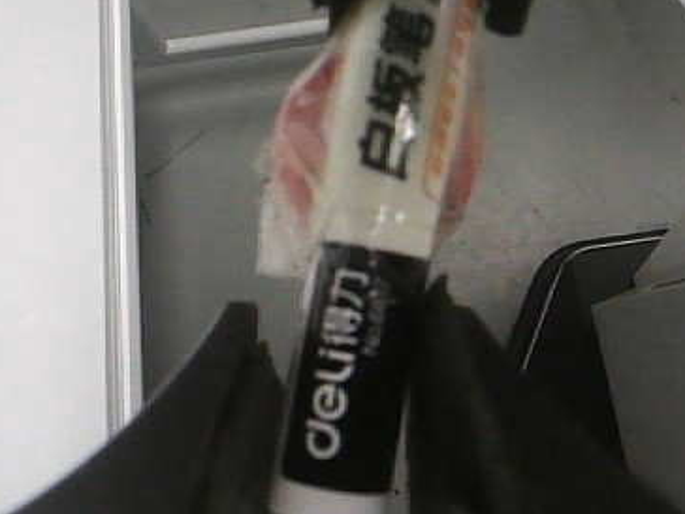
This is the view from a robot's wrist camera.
What's the range from the camera to the speckled grey floor located at (x=578, y=157)? Use mm. A rough figure will do. Answer in a sentence.
Answer: Looking through the camera, the speckled grey floor located at (x=578, y=157) is about 1102 mm away.
What's the range from the camera to the branded whiteboard marker located at (x=377, y=241)? Use mm. A rough figure will do. Answer in a sentence.
Answer: Looking through the camera, the branded whiteboard marker located at (x=377, y=241) is about 115 mm away.
What's the range from the camera to point (x=369, y=187)? Use mm. A rough figure will do. Answer in a sentence.
Answer: Looking through the camera, point (x=369, y=187) is about 116 mm away.
What's the range from the camera to point (x=490, y=439)? Use mm. A rough figure will do. Answer in a sentence.
Answer: Looking through the camera, point (x=490, y=439) is about 93 mm away.
What's the range from the camera to point (x=503, y=439)? Use mm. A rough figure will do. Answer in a sentence.
Answer: Looking through the camera, point (x=503, y=439) is about 92 mm away.
What's the range from the camera to point (x=507, y=507)? Use mm. A rough figure will do. Answer in a sentence.
Answer: Looking through the camera, point (x=507, y=507) is about 87 mm away.
